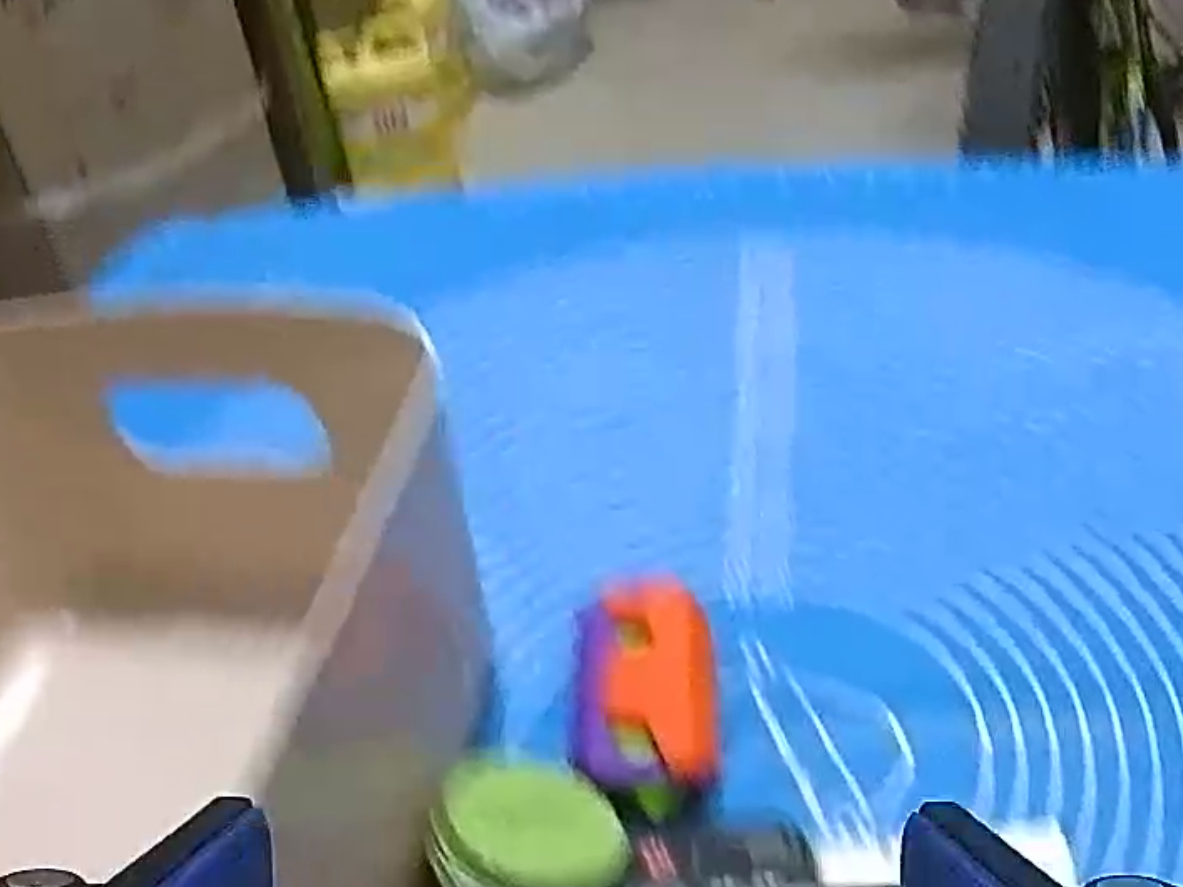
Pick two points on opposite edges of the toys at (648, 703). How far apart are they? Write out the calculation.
Actual span ≈ 4.0 cm
Edges: (574, 703), (718, 703)
Span in pixels = 718 − 574 = 144 px
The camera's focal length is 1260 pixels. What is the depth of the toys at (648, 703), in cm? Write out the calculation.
Depth = focal length × actual span ÷ span in pixels = 1260 × 4.0 ÷ 144 = 35.0 cm
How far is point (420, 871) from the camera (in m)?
0.314
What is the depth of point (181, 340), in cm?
35.6
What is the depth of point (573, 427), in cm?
46.5
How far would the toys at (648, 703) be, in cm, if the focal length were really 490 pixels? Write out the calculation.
Depth = focal length × actual span ÷ span in pixels = 490 × 4.0 ÷ 144 = 13.6 cm
